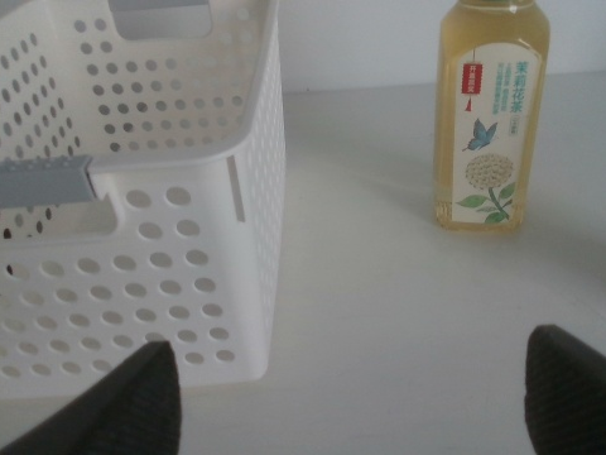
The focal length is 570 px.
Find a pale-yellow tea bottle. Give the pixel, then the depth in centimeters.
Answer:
(493, 119), 32.2 centimeters

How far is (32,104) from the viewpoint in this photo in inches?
15.33

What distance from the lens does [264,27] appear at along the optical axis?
13.09 inches

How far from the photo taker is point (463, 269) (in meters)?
0.355

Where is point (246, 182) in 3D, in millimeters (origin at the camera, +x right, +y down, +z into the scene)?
(-22, -18, 226)

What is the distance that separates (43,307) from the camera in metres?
0.260

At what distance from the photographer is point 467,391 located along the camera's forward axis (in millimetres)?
277

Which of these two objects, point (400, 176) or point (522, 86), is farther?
point (400, 176)

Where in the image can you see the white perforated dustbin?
(112, 215)

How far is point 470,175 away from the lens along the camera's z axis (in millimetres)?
347

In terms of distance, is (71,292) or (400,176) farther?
(400,176)

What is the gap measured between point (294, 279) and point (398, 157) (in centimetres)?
17.5

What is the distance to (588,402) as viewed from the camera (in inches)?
3.52

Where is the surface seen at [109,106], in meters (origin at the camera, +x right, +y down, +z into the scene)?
(-0.150, -0.094, 0.459)

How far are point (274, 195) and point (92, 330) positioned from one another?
135mm

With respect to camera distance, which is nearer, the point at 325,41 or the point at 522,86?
the point at 522,86

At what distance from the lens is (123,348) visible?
0.277 m

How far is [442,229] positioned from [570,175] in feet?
0.398

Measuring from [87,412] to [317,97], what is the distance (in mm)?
555
